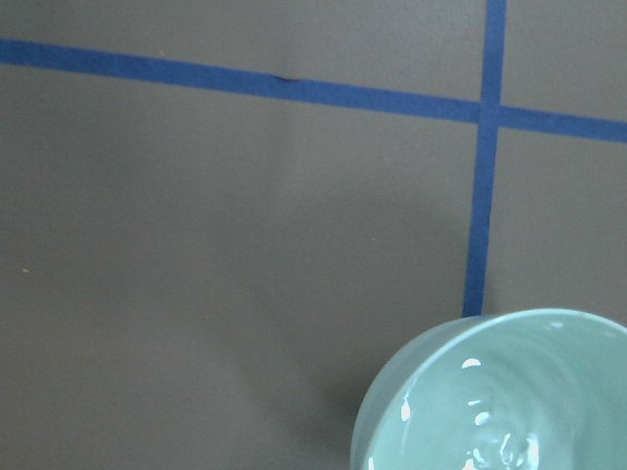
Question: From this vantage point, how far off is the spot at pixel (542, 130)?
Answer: 24.0cm

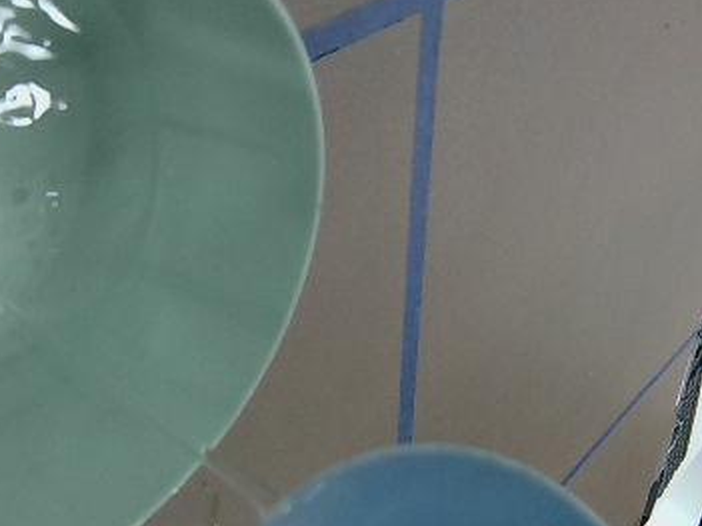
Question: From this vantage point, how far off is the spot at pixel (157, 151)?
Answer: 19.0cm

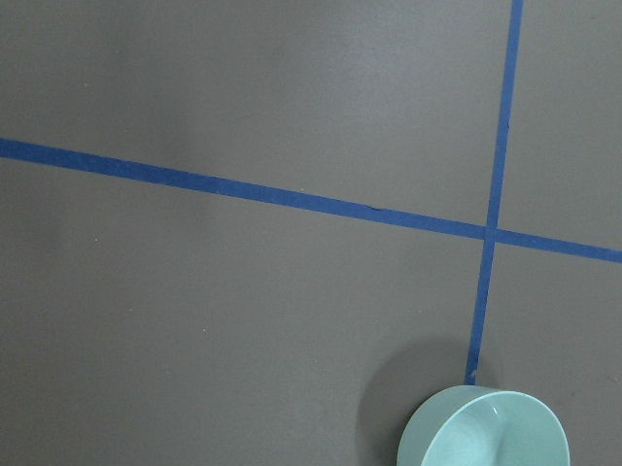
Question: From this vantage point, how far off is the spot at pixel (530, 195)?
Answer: 34.6cm

